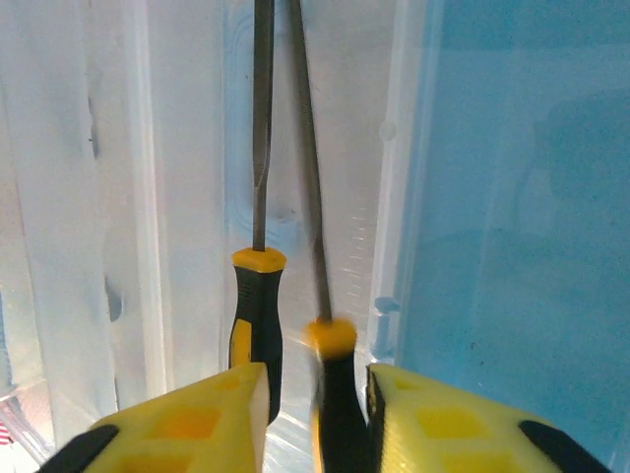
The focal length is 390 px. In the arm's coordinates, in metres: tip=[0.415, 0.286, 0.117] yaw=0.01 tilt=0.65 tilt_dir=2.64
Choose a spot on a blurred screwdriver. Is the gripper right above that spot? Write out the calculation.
Blurred screwdriver: pixel (333, 395)
Going straight down, the gripper lands at: (332, 371)
Offset right in the image ≈ 0.000 m
Offset up in the image ≈ -0.007 m
Image right, in the arm's axes = (cos(yaw), sin(yaw)) = (cos(0.01), sin(0.01)) = (1.000, 0.010)
Image up, in the arm's axes = (-sin(yaw), cos(yaw)) = (-0.010, 1.000)
Move = offset right × image right + offset up × image up = 0.000 × (1.000, 0.010) + (-0.007) × (-0.010, 1.000) = (0.000, -0.007) m
Target = tip + move = (0.415, 0.286) + (0.000, -0.007) = (0.415, 0.279) m
Distance to move = √(0.000² + (-0.007)²) = 0.007 m
Lined up (within 0.02 m)? 0.007 < 0.02, so yes
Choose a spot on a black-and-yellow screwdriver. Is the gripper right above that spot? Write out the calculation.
Black-and-yellow screwdriver: pixel (257, 305)
Going straight down, the gripper lands at: (332, 371)
Offset right in the image ≈ -0.032 m
Offset up in the image ≈ 0.009 m
Image right, in the arm's axes = (cos(yaw), sin(yaw)) = (cos(0.01), sin(0.01)) = (1.000, 0.010)
Image up, in the arm's axes = (-sin(yaw), cos(yaw)) = (-0.010, 1.000)
Move = offset right × image right + offset up × image up = -0.032 × (1.000, 0.010) + 0.009 × (-0.010, 1.000) = (-0.032, 0.009) m
Target = tip + move = (0.415, 0.286) + (-0.032, 0.009) = (0.383, 0.295) m
Distance to move = √((-0.032)² + 0.009²) = 0.033 m
Lined up (within 0.02 m)? 0.033 ≥ 0.02, so no
